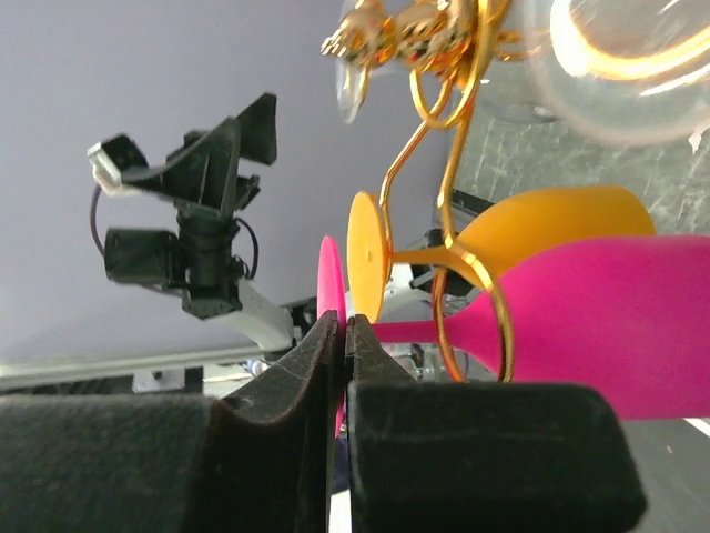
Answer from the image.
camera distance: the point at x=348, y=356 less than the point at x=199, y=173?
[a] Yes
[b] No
a
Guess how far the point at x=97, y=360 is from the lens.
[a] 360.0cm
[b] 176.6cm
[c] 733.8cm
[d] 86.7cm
d
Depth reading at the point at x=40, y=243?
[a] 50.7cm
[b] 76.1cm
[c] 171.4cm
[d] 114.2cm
b
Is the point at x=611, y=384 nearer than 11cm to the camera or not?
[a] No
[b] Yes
a
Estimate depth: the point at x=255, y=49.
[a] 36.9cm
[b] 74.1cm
b
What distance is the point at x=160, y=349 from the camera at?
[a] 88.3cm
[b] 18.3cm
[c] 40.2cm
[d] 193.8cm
a
